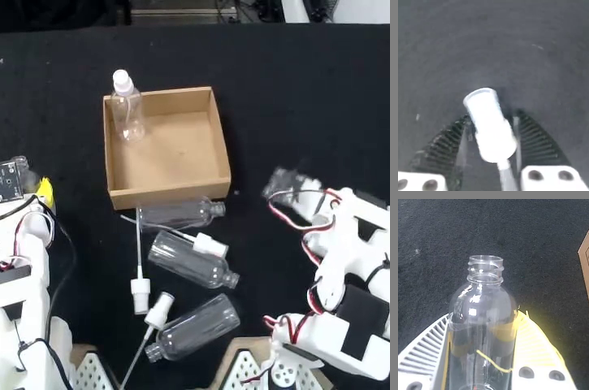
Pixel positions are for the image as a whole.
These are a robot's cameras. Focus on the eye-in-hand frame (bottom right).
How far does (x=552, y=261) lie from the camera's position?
0.768 ft

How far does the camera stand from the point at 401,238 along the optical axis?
0.855 ft

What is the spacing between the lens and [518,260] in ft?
0.771

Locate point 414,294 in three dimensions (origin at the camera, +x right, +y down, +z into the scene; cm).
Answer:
(-9.2, 0.0, 20.6)

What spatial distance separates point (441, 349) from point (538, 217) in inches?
10.29

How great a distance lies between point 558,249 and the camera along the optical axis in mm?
246

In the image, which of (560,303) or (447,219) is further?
(447,219)

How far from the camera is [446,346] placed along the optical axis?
0.325 ft

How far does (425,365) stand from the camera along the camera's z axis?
0.084 meters

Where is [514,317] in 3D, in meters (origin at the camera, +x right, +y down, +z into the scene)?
(0.013, 0.014, 0.110)

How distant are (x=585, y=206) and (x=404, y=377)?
34.8cm

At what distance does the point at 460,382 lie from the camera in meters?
0.104

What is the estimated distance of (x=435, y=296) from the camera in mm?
205

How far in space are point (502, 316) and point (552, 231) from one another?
8.30 inches

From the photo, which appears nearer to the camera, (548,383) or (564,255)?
(548,383)

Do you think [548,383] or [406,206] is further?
[406,206]

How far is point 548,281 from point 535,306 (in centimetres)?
3.9
